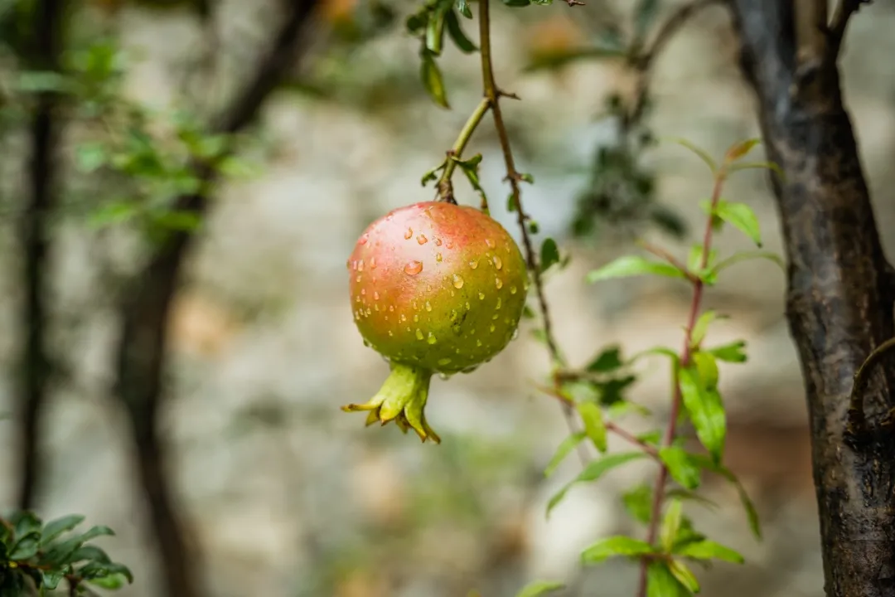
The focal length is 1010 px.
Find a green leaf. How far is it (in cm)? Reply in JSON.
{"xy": [595, 473], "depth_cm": 38.8}
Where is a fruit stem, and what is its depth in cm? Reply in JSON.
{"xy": [458, 151], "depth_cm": 32.4}
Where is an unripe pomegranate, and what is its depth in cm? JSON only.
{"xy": [432, 300], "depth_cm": 31.9}
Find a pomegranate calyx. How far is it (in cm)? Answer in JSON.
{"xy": [401, 401], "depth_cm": 33.9}
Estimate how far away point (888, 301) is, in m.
0.353
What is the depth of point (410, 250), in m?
0.324
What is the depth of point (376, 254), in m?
0.329
